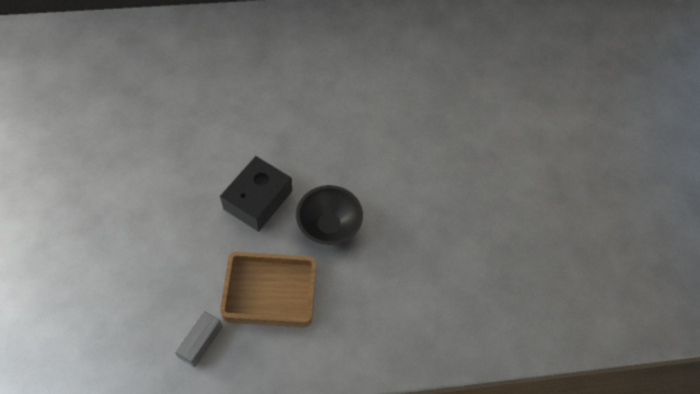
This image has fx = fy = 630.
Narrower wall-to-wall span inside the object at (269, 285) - 70 millimeters
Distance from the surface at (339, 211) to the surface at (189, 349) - 244 millimeters
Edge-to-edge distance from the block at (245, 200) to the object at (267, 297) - 37 millimeters
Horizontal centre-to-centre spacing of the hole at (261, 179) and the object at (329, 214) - 95 millimeters
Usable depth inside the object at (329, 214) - 25 millimeters
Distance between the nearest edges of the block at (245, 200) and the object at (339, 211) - 25 millimeters
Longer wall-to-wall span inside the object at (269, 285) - 93 millimeters
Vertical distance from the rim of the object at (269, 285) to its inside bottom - 15 millimeters
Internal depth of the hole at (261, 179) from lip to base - 9 millimeters
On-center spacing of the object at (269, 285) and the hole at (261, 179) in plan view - 135 millimeters
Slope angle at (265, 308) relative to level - 0°
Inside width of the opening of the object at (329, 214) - 73 millimeters
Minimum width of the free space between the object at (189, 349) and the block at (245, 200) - 122 millimeters
